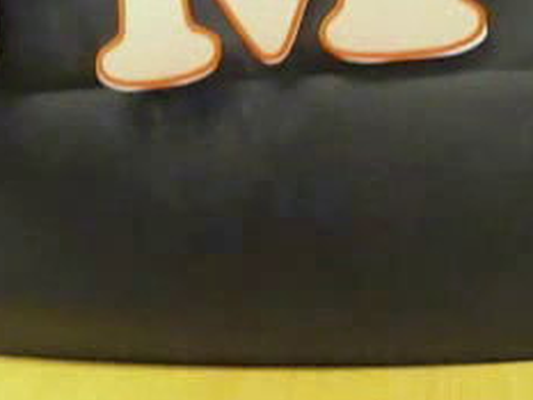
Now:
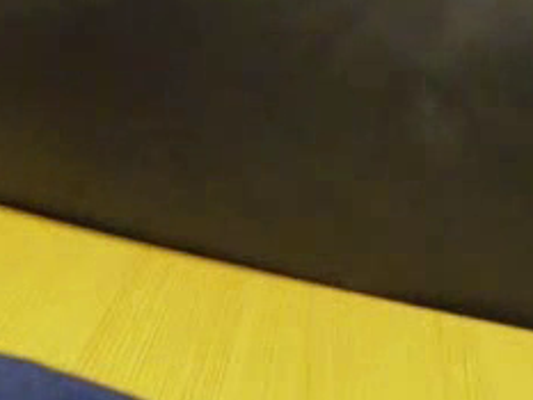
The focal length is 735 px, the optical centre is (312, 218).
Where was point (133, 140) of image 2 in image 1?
[411, 292]
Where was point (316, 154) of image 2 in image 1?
out of view
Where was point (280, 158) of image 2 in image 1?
[511, 278]
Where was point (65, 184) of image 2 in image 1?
[371, 332]
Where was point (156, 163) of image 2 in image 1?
[431, 303]
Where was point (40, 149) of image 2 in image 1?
[348, 313]
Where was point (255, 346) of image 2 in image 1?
out of view
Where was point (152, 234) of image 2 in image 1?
[440, 350]
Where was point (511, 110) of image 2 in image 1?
out of view
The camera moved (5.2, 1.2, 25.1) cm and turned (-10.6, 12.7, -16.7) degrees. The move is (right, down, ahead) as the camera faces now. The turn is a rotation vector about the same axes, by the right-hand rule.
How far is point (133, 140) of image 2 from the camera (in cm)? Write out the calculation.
Match in image 1: (411, 292)
Lens distortion: too large to triangulate
Estimated depth ≈ 49.8 cm
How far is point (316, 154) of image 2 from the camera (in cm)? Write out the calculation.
Match in image 1: out of view, so can't triangulate
Estimated depth ≈ 50.3 cm
